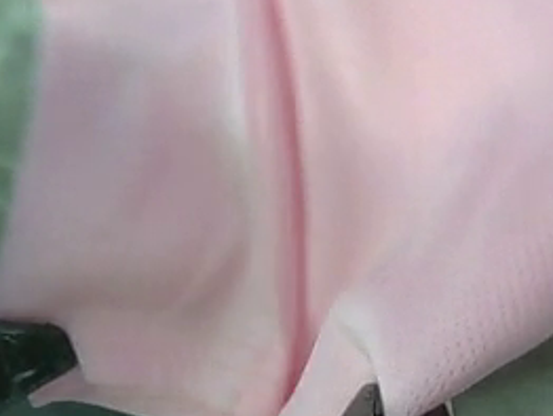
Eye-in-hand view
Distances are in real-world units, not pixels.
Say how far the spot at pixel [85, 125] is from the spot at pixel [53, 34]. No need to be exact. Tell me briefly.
~3 centimetres
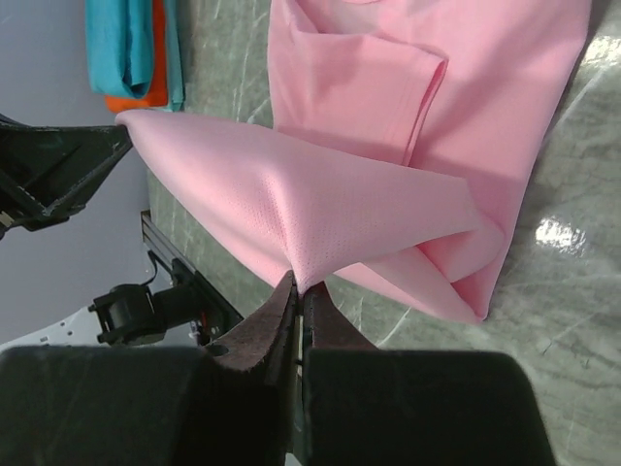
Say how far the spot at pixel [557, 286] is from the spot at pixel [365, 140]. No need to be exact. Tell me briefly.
~15 centimetres
